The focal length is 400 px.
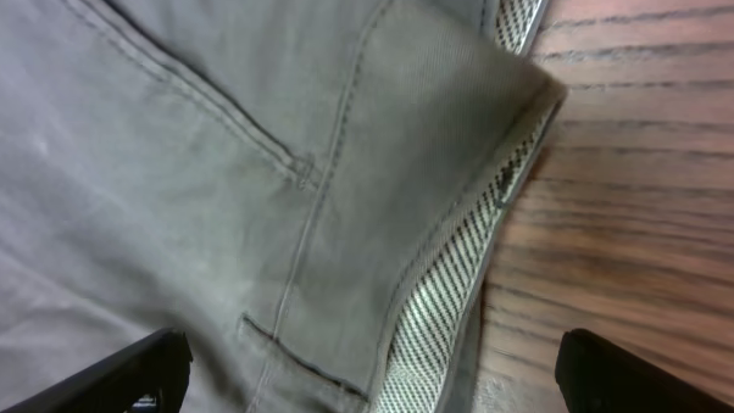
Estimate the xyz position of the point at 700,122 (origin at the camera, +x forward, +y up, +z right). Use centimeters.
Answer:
(10.1, 2.2, 8.7)

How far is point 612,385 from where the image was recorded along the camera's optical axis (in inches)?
2.91

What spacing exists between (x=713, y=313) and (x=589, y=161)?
0.173 ft

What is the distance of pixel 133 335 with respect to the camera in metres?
0.186

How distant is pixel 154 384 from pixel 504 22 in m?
0.128

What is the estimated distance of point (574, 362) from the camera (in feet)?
0.287

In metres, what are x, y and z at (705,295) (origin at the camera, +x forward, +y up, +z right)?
(0.106, -0.024, 0.093)

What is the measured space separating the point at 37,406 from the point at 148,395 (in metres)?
0.023

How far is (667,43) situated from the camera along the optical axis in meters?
0.101

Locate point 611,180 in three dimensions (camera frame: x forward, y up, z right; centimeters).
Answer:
(11.1, 0.7, 7.0)

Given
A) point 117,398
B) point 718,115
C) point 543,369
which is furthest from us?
point 543,369

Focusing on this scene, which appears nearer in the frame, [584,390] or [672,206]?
[584,390]

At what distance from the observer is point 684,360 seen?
110mm

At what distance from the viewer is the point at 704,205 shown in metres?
0.103

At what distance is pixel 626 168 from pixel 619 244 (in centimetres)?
2.2

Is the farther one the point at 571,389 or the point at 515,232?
the point at 515,232

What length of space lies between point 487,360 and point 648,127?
0.086 m

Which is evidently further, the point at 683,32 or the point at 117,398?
the point at 683,32

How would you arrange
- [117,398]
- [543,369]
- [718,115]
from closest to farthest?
1. [117,398]
2. [718,115]
3. [543,369]

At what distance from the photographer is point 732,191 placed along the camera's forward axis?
100 millimetres

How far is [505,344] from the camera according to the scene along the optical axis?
12.9cm

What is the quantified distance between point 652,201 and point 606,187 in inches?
0.48

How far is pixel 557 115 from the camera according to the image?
113 millimetres
